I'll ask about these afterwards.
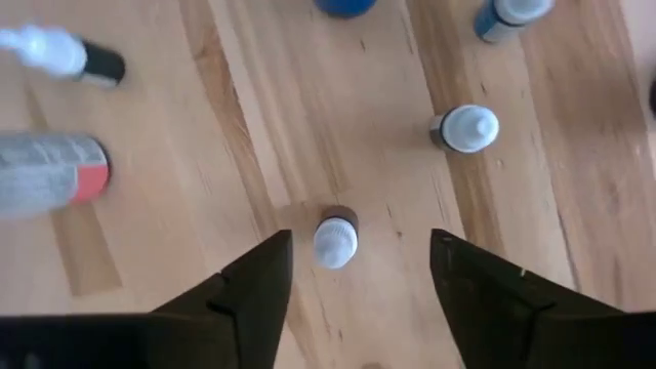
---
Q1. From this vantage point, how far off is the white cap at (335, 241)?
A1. 13.0 centimeters

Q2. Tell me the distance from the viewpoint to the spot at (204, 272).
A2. 17.6 centimeters

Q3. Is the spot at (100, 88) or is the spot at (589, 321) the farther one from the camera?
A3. the spot at (100, 88)

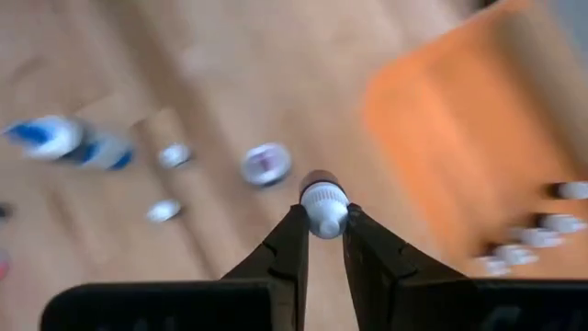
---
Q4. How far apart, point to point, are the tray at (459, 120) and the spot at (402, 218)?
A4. 12.5 centimeters

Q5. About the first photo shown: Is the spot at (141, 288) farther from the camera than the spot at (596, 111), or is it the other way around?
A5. the spot at (141, 288)

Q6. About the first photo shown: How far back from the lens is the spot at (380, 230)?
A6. 16.6 centimeters

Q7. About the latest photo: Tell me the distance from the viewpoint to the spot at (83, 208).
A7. 29.7 centimeters

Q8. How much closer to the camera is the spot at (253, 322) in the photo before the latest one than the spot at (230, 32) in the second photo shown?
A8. 25.3 centimeters

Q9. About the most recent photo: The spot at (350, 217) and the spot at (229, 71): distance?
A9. 26.8 centimeters

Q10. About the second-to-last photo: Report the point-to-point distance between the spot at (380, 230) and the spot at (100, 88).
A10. 15.7 centimeters

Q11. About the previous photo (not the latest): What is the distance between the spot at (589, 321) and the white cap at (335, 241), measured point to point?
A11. 9.1 centimeters

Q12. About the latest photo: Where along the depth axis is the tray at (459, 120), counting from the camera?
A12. 32.4 centimeters

